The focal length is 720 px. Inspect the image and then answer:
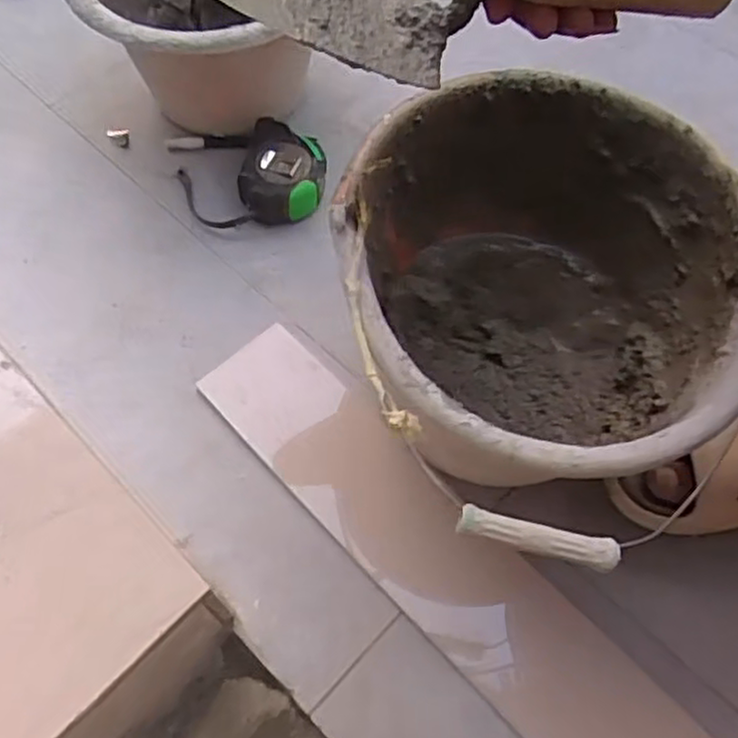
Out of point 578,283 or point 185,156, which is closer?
point 578,283

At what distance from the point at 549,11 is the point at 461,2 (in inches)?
1.87

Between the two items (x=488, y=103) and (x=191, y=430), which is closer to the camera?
(x=488, y=103)

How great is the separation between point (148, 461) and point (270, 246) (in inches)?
8.96

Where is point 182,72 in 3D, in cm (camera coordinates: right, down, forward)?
(-17.6, -28.0, 65.9)

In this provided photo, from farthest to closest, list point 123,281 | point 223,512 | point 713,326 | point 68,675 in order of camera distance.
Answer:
point 123,281 → point 223,512 → point 713,326 → point 68,675

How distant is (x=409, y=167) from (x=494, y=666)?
452 millimetres

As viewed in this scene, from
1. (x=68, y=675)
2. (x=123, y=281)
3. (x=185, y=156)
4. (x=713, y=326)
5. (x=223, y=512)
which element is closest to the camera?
(x=68, y=675)

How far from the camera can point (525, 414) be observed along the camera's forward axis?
575 mm

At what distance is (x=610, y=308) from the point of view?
583 millimetres

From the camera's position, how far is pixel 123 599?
16.69 inches

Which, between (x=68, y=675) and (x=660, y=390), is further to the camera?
(x=660, y=390)

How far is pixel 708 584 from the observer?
21.59 inches

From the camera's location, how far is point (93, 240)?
0.650 m

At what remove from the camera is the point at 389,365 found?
0.390 metres

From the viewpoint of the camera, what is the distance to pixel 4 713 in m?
0.391

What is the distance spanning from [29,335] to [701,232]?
527 mm

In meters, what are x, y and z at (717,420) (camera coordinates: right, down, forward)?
(0.182, 0.026, 0.389)

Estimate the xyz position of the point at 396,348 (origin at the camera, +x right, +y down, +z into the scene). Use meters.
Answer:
(0.014, -0.012, 0.392)

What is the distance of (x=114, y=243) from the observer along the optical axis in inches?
25.64

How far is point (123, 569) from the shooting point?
432 millimetres

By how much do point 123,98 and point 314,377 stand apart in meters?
0.383

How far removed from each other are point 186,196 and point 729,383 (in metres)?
0.495
